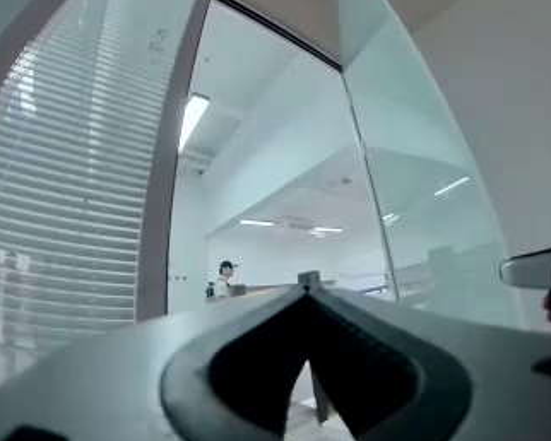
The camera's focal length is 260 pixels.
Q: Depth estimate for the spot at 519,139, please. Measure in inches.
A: Approx. 30.6in.
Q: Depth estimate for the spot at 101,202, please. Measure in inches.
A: Approx. 19.3in.
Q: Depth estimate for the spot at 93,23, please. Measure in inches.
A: Approx. 20.2in.
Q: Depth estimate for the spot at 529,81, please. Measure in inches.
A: Approx. 27.5in.
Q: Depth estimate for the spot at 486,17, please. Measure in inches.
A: Approx. 31.3in.
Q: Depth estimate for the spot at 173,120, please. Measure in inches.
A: Approx. 23.8in.
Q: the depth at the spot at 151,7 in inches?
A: Approx. 24.9in.
